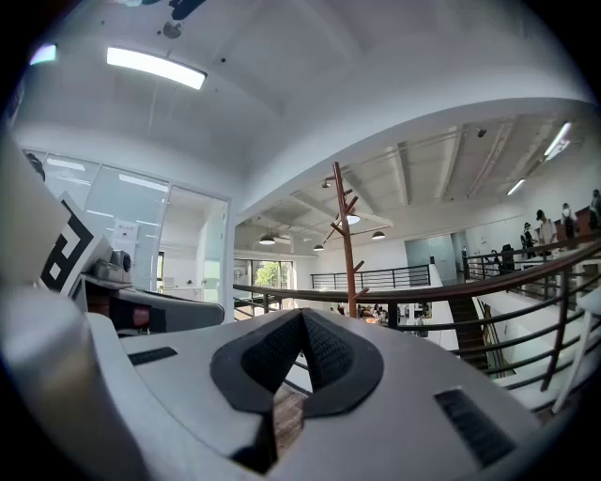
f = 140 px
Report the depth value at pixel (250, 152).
2.46 meters.
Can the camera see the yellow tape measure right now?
No.
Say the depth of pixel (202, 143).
1.86 meters.
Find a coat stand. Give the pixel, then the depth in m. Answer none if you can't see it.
(346, 236), 0.63 meters
